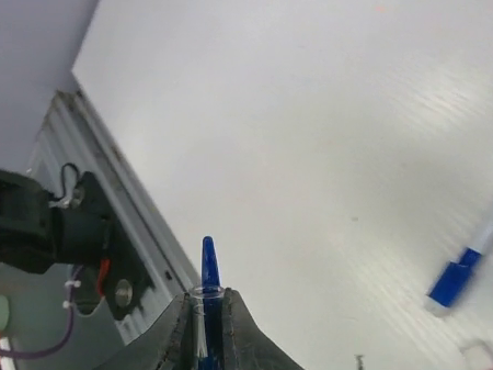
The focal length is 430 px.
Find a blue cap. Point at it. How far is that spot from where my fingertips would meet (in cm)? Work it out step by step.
Where the fingertips would meet: pixel (209, 300), depth ≈ 14.9 cm
Blue cap: pixel (453, 282), depth ≈ 22.9 cm
Forward = object depth - fingertip depth = 22.9 - 14.9 = 8.0 cm
Right of the fingertips ≈ 12.7 cm
Down from the fingertips ≈ 0.1 cm
Distance = √(forward² + right² + down²) = √(8.0² + 12.7² + 0.1²) = 15.0 cm
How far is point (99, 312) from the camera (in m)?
0.50
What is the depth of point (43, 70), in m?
0.62
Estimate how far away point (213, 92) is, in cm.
39.8
